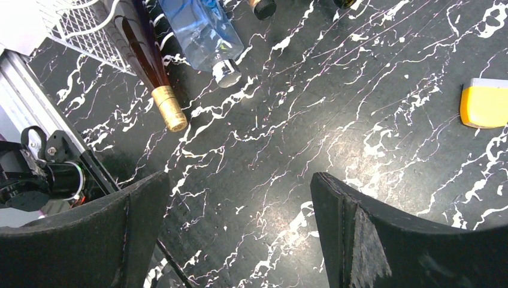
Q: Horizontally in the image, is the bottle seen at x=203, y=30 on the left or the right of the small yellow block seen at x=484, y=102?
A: left
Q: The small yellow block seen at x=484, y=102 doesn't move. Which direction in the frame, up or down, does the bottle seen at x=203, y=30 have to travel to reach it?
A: down
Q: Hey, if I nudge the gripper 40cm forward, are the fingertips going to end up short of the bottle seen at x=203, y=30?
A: nope
